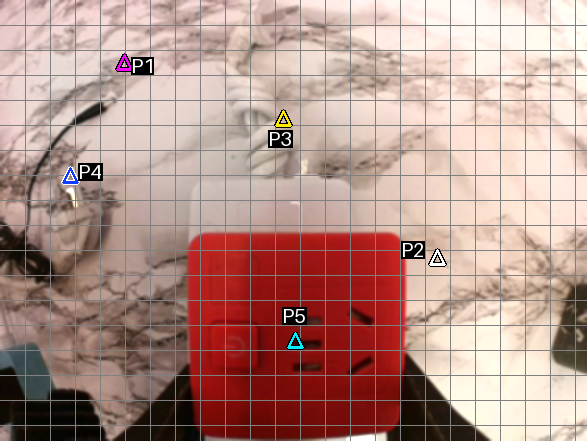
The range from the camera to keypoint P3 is 18.4cm.
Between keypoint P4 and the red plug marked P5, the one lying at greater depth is keypoint P4.
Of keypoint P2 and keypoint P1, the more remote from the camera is keypoint P1.
